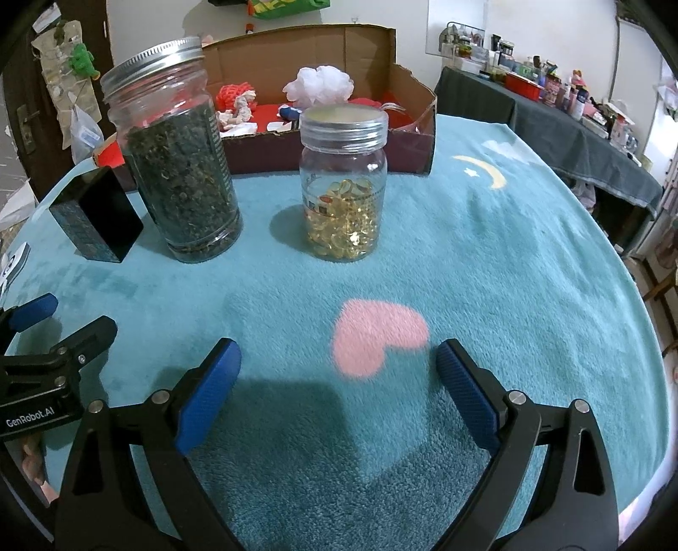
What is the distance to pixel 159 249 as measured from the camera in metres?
0.158

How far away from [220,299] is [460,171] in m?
0.229

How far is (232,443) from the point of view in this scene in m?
0.084

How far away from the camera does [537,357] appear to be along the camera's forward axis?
101 mm

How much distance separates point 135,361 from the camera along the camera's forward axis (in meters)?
0.103

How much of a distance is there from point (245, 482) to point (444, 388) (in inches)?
3.62

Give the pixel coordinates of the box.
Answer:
(413, 127)

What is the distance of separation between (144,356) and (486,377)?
159mm

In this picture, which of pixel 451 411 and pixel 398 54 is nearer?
pixel 451 411

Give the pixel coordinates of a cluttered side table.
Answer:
[551, 123]

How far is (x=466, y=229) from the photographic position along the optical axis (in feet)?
0.536

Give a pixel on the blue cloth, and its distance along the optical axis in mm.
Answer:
(509, 276), 136 mm

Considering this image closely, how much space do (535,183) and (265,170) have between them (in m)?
0.283

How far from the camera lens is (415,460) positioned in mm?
79

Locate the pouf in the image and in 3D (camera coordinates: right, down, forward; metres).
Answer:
[320, 85], at (-0.021, -0.241, 0.278)

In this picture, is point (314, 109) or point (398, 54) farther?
point (398, 54)

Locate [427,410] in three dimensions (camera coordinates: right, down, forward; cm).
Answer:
(3.8, 5.8, 9.3)

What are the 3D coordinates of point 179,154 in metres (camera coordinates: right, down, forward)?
(-0.075, -0.056, 0.100)

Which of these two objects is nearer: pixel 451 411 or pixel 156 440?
pixel 156 440

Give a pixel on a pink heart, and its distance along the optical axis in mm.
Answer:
(377, 335), 116 mm

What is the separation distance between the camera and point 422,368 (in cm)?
10.5

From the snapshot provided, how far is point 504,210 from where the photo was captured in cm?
18.0
